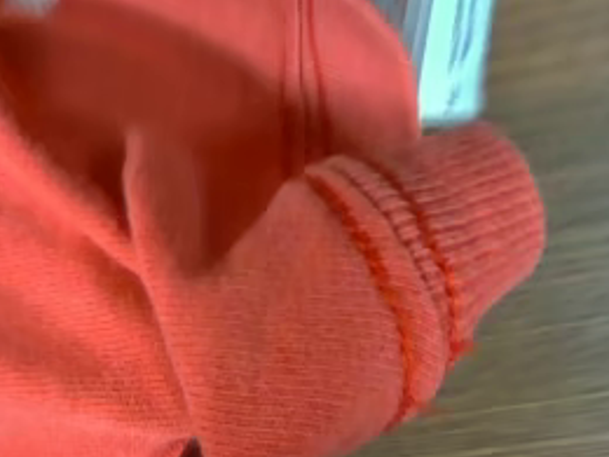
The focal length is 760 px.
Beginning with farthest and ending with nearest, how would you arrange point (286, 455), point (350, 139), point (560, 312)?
point (560, 312) → point (350, 139) → point (286, 455)

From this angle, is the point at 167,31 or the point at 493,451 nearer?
the point at 167,31

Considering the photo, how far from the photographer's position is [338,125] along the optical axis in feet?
0.431

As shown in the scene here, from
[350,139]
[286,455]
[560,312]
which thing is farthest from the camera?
[560,312]

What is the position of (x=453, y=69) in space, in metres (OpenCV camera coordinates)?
(0.026, -0.028, 0.135)

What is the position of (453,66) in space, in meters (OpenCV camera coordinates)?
(0.026, -0.029, 0.135)

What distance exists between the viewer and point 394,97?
0.427 ft

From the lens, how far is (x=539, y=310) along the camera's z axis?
151 millimetres

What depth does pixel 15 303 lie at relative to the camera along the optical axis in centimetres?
14.2

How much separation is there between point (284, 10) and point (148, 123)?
0.103ft

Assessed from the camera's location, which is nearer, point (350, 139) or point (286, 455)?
point (286, 455)

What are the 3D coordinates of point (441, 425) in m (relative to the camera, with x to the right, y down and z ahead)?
(0.028, 0.040, 0.160)

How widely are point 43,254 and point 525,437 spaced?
103 mm

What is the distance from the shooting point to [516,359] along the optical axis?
15.5 centimetres

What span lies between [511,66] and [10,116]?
92 mm

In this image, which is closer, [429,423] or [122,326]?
[122,326]

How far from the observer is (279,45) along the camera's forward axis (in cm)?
13.1

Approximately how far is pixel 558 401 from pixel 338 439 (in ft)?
0.265

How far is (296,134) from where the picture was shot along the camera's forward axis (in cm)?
13.3

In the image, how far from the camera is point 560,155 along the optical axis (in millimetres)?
142

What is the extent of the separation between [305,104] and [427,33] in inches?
0.98

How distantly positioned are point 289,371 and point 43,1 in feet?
0.285

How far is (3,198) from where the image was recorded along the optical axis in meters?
0.139
